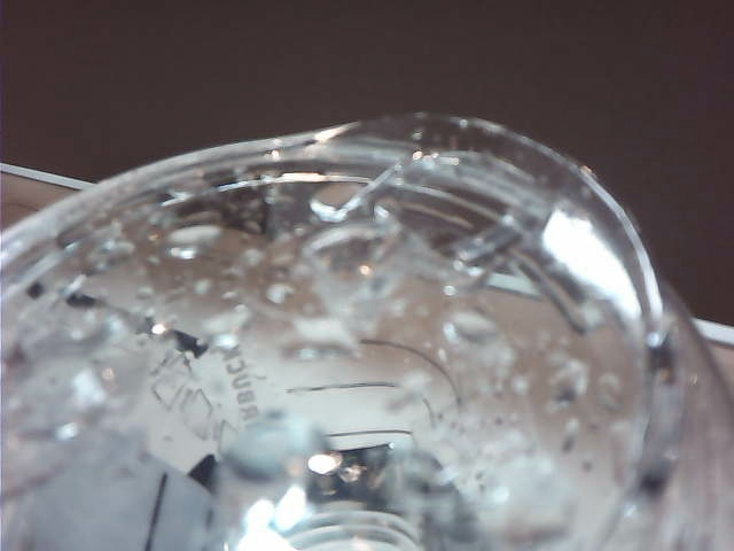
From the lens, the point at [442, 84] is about 28 centimetres away.
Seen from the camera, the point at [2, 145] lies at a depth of 59 centimetres.
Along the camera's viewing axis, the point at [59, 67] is 45 centimetres out.
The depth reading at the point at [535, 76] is 26 centimetres.
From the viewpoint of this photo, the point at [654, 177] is 26 centimetres away.
